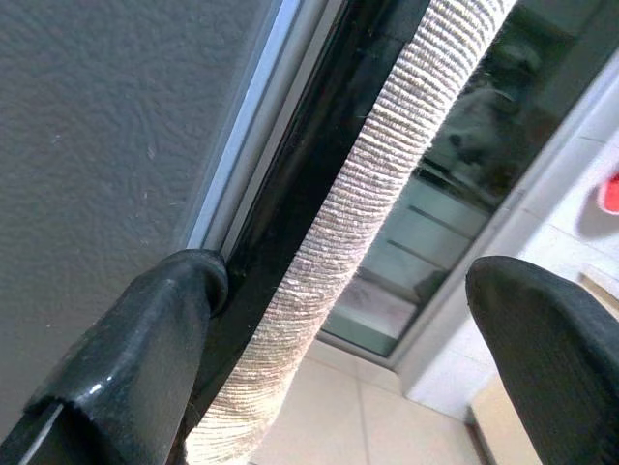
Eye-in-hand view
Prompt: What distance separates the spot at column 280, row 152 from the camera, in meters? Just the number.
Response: 0.087

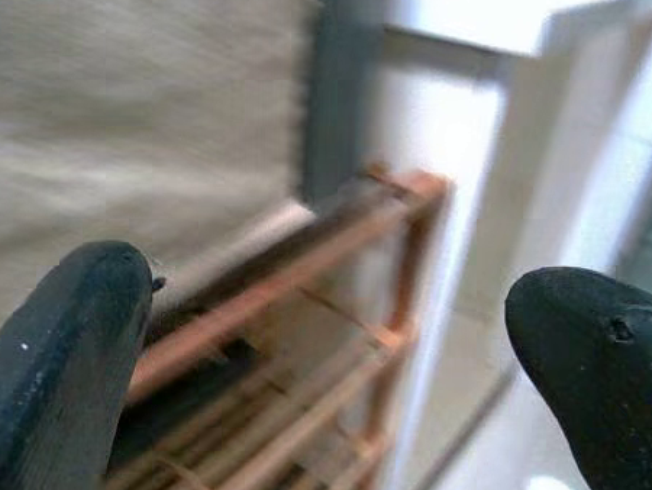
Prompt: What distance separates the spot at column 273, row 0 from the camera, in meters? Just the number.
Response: 0.288

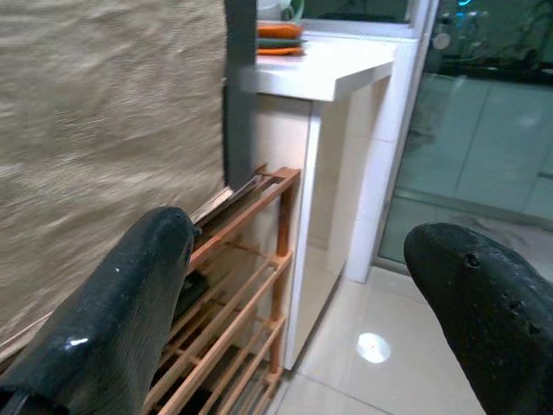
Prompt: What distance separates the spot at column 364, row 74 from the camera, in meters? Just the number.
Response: 0.640

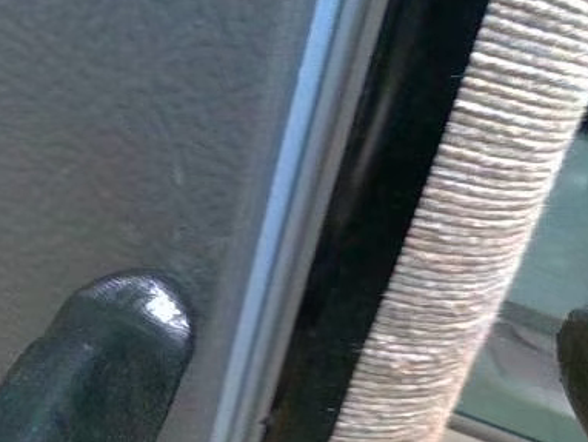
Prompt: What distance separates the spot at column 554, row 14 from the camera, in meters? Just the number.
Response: 0.083

